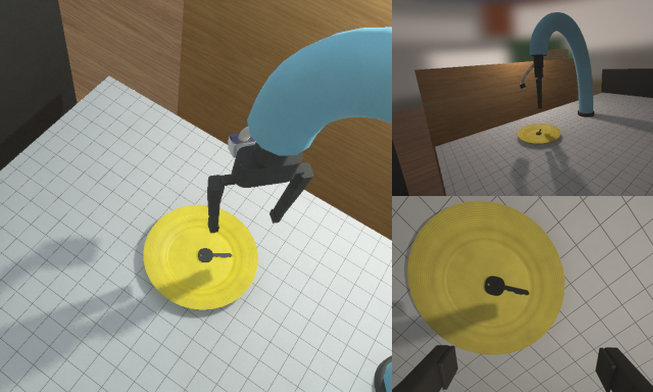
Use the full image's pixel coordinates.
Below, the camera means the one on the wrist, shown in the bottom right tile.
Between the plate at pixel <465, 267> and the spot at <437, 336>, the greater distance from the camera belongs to the spot at <437, 336>.
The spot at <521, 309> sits 8.6 inches from the camera.
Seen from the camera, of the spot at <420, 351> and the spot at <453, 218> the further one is the spot at <420, 351>.
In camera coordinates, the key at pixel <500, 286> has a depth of 8.1 inches.
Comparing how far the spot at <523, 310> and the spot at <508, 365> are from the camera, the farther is the spot at <508, 365>.
